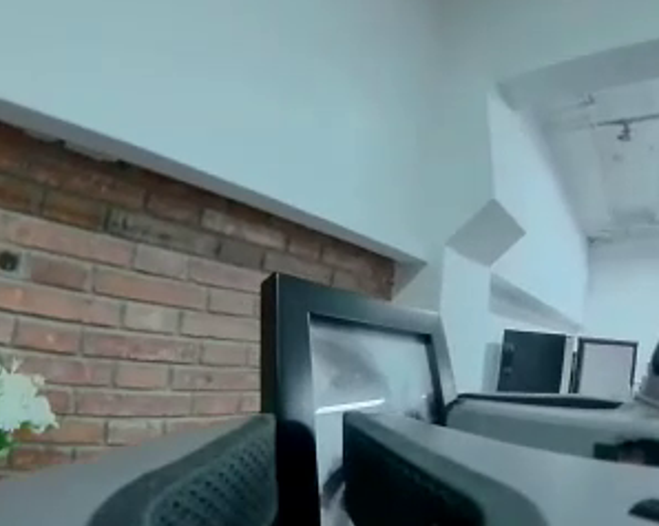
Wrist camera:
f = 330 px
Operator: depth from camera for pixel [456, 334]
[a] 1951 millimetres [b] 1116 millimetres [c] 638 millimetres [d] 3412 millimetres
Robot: [b] 1116 millimetres
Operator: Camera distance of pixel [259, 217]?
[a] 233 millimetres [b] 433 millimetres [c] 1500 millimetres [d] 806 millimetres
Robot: [d] 806 millimetres
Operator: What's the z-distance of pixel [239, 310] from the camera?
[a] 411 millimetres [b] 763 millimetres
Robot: [b] 763 millimetres
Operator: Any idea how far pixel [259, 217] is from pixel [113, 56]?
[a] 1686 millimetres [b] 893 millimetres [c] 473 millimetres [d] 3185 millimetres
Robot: [c] 473 millimetres
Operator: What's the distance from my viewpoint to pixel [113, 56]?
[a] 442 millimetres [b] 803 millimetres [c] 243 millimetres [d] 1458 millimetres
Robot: [a] 442 millimetres
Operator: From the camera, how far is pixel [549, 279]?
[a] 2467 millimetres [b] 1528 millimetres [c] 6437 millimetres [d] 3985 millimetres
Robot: [a] 2467 millimetres
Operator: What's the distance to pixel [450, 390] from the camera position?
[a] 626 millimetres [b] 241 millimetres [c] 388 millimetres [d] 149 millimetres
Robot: [d] 149 millimetres
